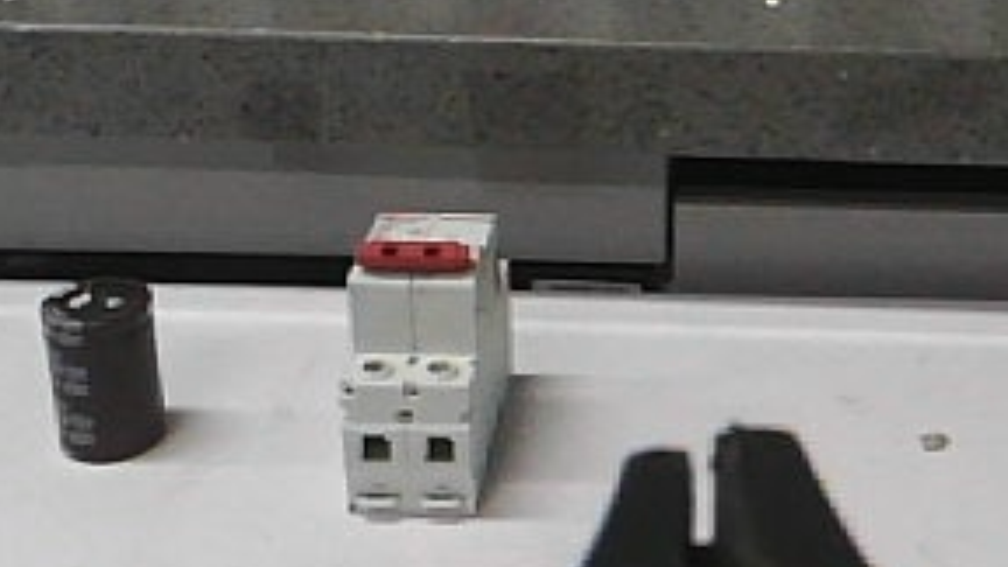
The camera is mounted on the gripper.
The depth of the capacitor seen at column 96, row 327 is 19 inches.
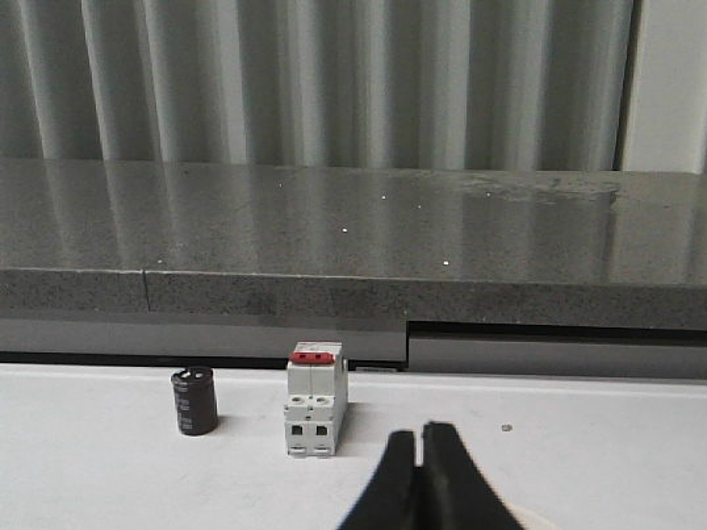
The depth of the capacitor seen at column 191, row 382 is 19 inches.
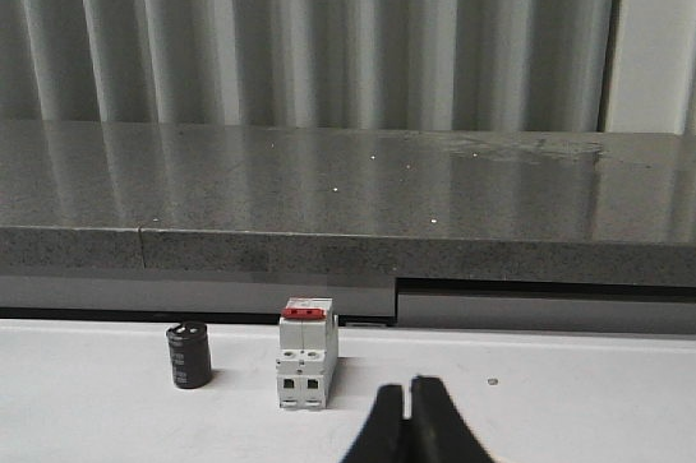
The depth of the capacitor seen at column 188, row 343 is 19 inches.
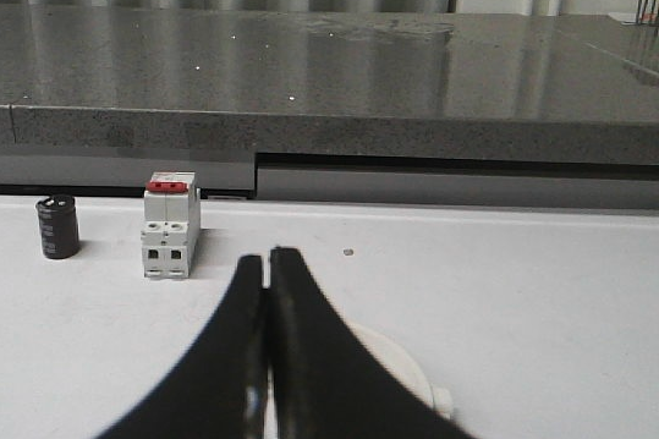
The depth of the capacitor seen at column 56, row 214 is 19 inches.
